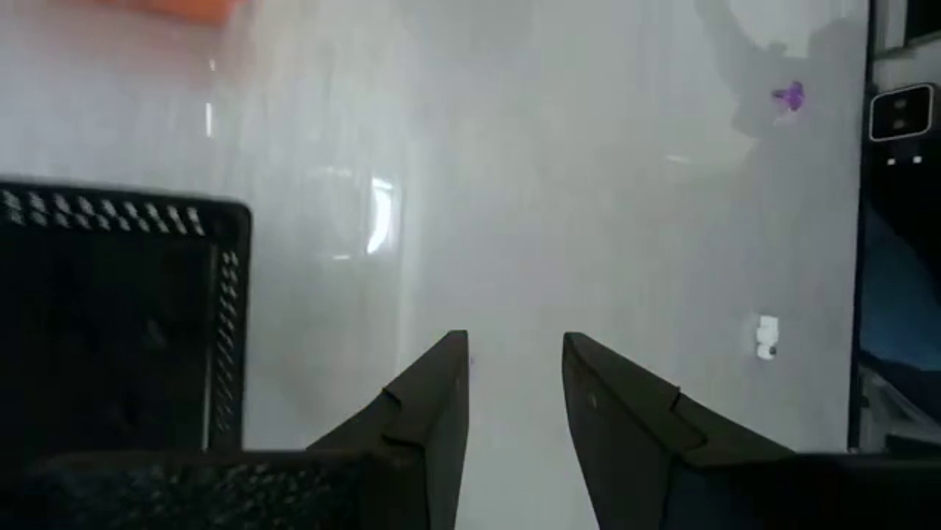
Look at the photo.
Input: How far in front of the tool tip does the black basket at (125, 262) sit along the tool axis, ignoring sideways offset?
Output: 10.0 centimeters
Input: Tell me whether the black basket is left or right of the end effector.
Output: left
